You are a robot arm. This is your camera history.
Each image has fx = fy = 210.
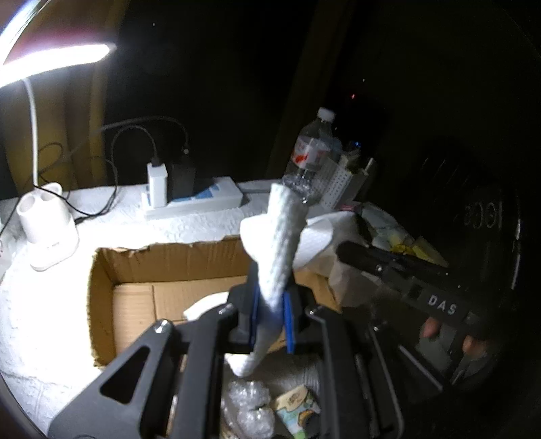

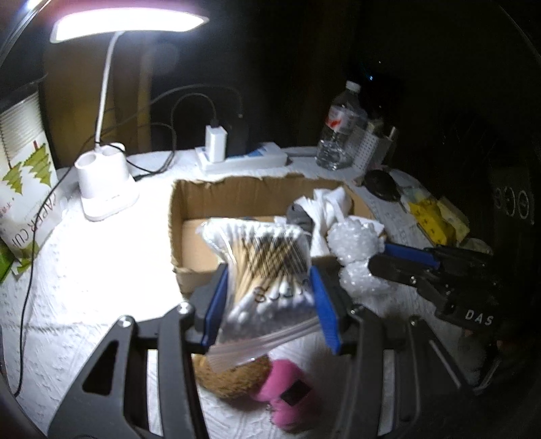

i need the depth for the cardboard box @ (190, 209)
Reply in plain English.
Its depth is about 27 cm.
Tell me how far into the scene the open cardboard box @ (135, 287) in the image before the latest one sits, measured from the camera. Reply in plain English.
The open cardboard box @ (135, 287) in the image before the latest one sits about 21 cm away.
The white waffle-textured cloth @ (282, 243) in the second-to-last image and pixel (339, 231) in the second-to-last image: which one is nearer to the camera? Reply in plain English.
It looks like the white waffle-textured cloth @ (282, 243) in the second-to-last image is nearer.
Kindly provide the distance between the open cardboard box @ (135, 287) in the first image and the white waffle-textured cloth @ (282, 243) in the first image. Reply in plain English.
They're about 22 cm apart.
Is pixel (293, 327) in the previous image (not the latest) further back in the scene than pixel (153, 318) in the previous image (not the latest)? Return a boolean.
false
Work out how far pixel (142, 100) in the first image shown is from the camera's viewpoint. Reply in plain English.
35 cm or so.
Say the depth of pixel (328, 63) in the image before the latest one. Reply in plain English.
The depth is 75 cm.
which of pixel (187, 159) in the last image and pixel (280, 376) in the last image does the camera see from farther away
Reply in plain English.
That would be pixel (187, 159) in the last image.
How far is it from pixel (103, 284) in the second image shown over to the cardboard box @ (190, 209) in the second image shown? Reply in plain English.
Straight line: 15 cm.
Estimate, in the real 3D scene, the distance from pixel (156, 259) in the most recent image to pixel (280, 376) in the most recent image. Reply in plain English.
Just about 19 cm.
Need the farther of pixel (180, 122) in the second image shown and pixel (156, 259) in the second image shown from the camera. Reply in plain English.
pixel (180, 122) in the second image shown
